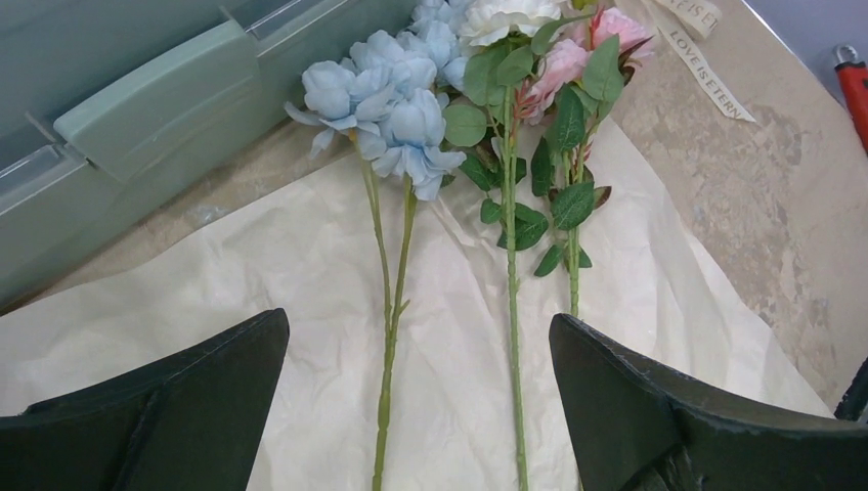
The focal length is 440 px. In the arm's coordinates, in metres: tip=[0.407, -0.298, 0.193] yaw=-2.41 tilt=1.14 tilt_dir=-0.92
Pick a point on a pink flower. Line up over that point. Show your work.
Pink flower: at (562, 67)
Spot straight below the gripper: (383, 351)
Error right in the picture ~ 0.123 m
Error up in the picture ~ 0.211 m
Picture right, in the arm's axes = (cos(yaw), sin(yaw)) = (cos(-2.41), sin(-2.41)) = (-0.744, -0.668)
Picture up, in the arm's axes = (-sin(yaw), cos(yaw)) = (0.668, -0.744)
Move = error right * picture right + error up * picture up = 0.123 * (-0.744, -0.668) + 0.211 * (0.668, -0.744) = (0.049, -0.239) m
Target = tip + move = (0.407, -0.298) + (0.049, -0.239) = (0.456, -0.537) m
Distance to move = sqrt(0.049**2 + (-0.239)**2) = 0.244 m
Lined up to begin with (within 0.02 m)? 0.244 >= 0.02, so no
